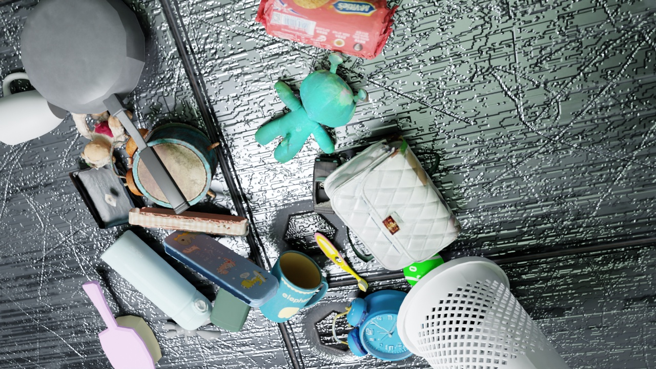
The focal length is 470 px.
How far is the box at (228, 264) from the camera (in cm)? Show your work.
Edges: (170, 233), (272, 298)
Real span across the view ≈ 19.1 cm
Span in the image = sqrt((272 - 170)^2 + (298 - 233)^2) = 121 px
Depth = focal length * real span / span in the image = 470 * 19.1 / 121 = 74.2 cm
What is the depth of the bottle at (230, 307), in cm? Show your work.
Edges: (213, 303), (246, 319)
Real span across the view ≈ 6.3 cm
Span in the image = sqrt((246 - 213)^2 + (319 - 303)^2) = 37 px
Depth = focal length * real span / span in the image = 470 * 6.3 / 37 = 80.0 cm
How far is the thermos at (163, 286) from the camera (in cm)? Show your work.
Edges: (113, 242), (206, 324)
Real span across the view ≈ 21.5 cm
Span in the image = sqrt((206 - 113)^2 + (324 - 242)^2) = 124 px
Depth = focal length * real span / span in the image = 470 * 21.5 / 124 = 81.5 cm
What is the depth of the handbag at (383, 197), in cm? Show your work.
Edges: (357, 154), (427, 259)
Real span across the view ≈ 18.3 cm
Span in the image = sqrt((427 - 357)^2 + (259 - 154)^2) = 126 px
Depth = focal length * real span / span in the image = 470 * 18.3 / 126 = 68.3 cm
